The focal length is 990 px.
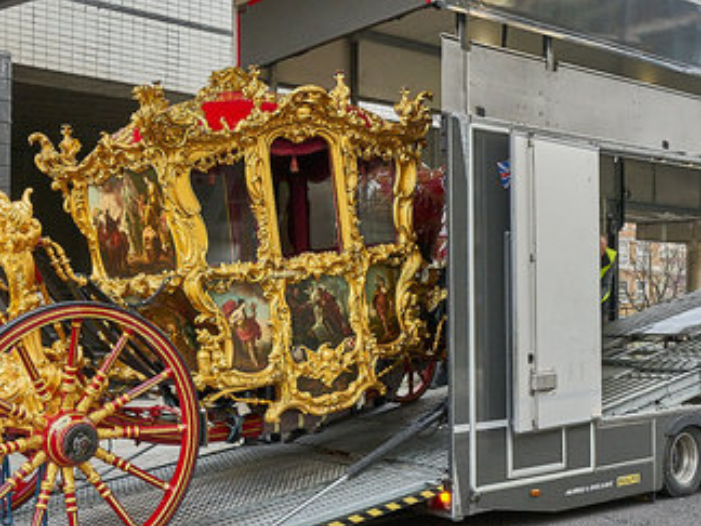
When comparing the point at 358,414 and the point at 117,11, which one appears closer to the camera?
the point at 358,414

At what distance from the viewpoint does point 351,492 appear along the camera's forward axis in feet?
20.8

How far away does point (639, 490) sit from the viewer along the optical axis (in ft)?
25.1

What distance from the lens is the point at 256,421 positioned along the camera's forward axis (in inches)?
284

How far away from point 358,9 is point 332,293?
6.56 ft

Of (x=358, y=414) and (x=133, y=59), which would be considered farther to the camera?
(x=133, y=59)

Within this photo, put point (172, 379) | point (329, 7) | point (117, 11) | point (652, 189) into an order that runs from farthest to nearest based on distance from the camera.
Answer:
point (117, 11) > point (652, 189) > point (329, 7) > point (172, 379)

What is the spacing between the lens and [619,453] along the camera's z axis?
7475mm

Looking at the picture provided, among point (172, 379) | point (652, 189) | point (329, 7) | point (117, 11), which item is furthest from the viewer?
point (117, 11)

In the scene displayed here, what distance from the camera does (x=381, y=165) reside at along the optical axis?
23.5ft

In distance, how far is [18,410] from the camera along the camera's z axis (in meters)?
5.47

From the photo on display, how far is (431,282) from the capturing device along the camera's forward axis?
749 cm

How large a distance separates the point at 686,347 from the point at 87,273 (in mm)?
5687

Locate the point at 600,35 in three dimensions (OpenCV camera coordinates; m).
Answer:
(1.82, -1.66, 7.29)

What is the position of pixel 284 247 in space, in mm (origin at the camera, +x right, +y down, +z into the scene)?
(-461, -105, 6844)

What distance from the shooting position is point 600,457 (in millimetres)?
7316

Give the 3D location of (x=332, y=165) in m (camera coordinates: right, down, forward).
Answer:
(-0.13, -0.67, 6.76)

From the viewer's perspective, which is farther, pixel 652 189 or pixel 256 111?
pixel 652 189

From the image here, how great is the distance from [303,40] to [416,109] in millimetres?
1194

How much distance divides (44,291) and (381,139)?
253 centimetres

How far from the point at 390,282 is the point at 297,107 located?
60.6 inches

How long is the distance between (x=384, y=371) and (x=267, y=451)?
1439 mm

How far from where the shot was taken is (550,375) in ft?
22.3
